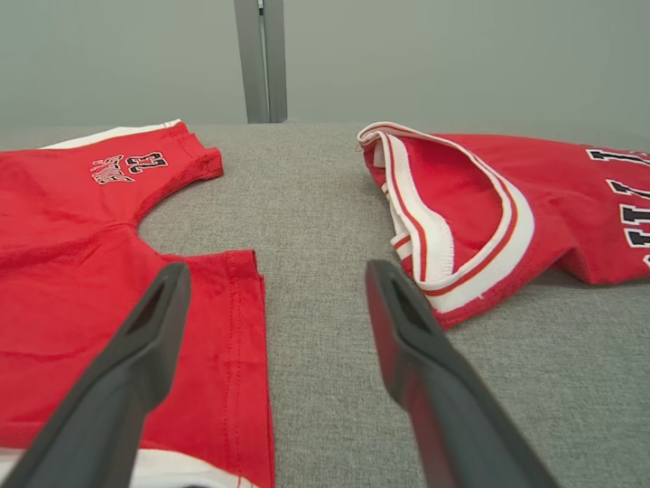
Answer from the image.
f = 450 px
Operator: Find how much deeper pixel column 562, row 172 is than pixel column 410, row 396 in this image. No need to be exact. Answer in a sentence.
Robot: Pixel column 562, row 172 sits 19 cm further back.
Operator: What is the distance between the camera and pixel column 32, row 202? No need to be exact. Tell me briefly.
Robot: 29 cm.
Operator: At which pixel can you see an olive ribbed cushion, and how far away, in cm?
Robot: I don't see an olive ribbed cushion.
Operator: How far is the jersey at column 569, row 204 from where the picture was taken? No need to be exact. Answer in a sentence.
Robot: The depth is 26 cm.
